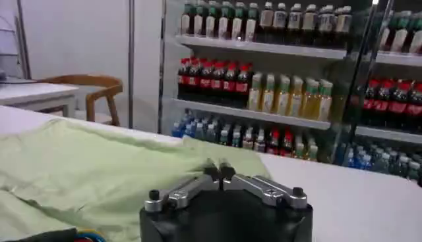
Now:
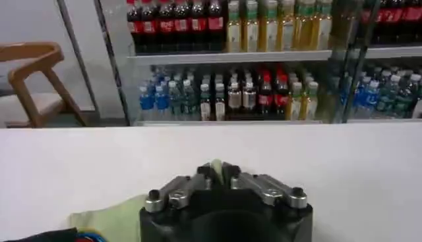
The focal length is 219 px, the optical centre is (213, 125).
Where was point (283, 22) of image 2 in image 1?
[293, 95]
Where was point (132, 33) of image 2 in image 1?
[179, 83]
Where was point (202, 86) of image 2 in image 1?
[222, 132]
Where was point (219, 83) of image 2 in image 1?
[237, 132]
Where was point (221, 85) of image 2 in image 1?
[238, 133]
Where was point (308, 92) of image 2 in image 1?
[309, 153]
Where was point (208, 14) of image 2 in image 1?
[236, 80]
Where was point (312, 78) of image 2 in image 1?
[314, 143]
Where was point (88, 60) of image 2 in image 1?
[138, 97]
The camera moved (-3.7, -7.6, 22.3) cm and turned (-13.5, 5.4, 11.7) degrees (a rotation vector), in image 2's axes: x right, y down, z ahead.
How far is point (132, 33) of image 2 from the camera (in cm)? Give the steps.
In image 1: (179, 83)
Lens distortion: small
Without the rotation = (179, 83) rotated by (13.5, -5.4, -11.7) degrees = (140, 36)
Shift in x = 140 − 132 = 8 px, too small to triangulate
Estimated depth ≈ 94.5 cm
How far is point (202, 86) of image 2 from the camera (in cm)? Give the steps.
In image 1: (222, 132)
Lens distortion: small
Without the rotation = (222, 132) rotated by (13.5, -5.4, -11.7) degrees = (197, 80)
Shift in y = 80 − 86 = -6 px, too small to triangulate
Estimated depth ≈ 104.0 cm
